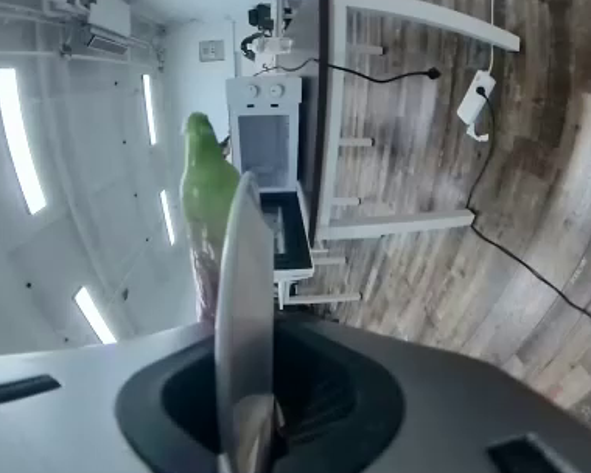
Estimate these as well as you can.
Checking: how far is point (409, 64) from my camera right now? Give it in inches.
~44.8 inches
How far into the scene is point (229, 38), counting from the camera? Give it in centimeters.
~338.1 centimeters
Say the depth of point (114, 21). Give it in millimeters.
~1635 millimeters
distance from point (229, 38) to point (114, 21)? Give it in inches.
~91.7 inches
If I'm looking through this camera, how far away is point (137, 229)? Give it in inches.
~150.8 inches
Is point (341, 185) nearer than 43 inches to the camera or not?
no
